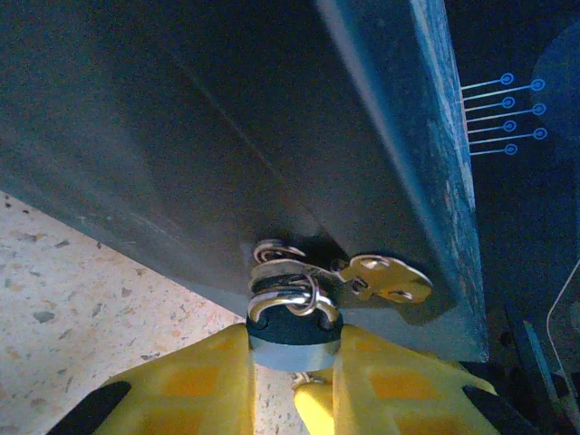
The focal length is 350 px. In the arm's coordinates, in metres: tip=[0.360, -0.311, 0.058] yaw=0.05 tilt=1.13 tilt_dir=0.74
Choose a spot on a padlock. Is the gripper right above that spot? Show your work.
Padlock: at (288, 349)
Spot straight below the gripper: (179, 329)
Gap right in the image: about -0.011 m, after correcting for the viewing angle (in raw pixels, the point is right of the landing spot)
Gap up in the image: about 0.002 m
Image right, in the arm's axes = (cos(yaw), sin(yaw)) = (cos(0.05), sin(0.05)) = (0.999, 0.050)
Image up, in the arm's axes = (-sin(yaw), cos(yaw)) = (-0.050, 0.999)
Move = gap right * image right + gap up * image up = -0.011 * (0.999, 0.050) + 0.002 * (-0.050, 0.999) = (-0.011, 0.001) m
Target = tip + move = (0.360, -0.311) + (-0.011, 0.001) = (0.349, -0.310) m
Length of the move = sqrt((-0.011)^2 + 0.001^2) = 0.011 m
Lined up (within 0.02 m)? 0.011 < 0.02, so yes
